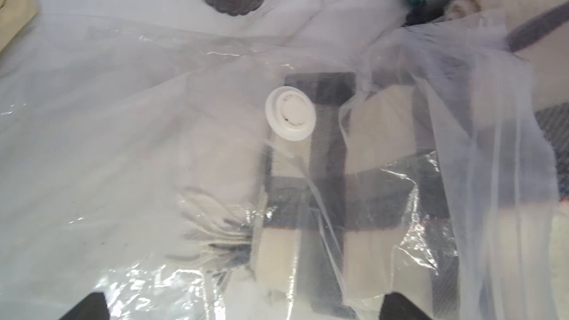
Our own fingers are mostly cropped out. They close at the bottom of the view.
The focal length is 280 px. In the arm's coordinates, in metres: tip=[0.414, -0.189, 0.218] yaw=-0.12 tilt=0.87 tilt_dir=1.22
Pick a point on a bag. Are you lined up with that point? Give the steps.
Bag: pixel (72, 165)
Spot straight below the gripper: (201, 280)
Error right in the image ≈ -0.132 m
Error up in the image ≈ 0.100 m
Image right, in the arm's axes = (cos(yaw), sin(yaw)) = (cos(-0.12), sin(-0.12)) = (0.993, -0.120)
Image up, in the arm's axes = (-sin(yaw), cos(yaw)) = (0.120, 0.993)
Move = error right × image right + error up × image up = -0.132 × (0.993, -0.120) + 0.100 × (0.120, 0.993) = (-0.119, 0.115) m
Target = tip + move = (0.414, -0.189) + (-0.119, 0.115) = (0.295, -0.074) m
Distance to move = √((-0.119)² + 0.115²) = 0.165 m
Lined up (within 0.02 m)? 0.165 ≥ 0.02, so no
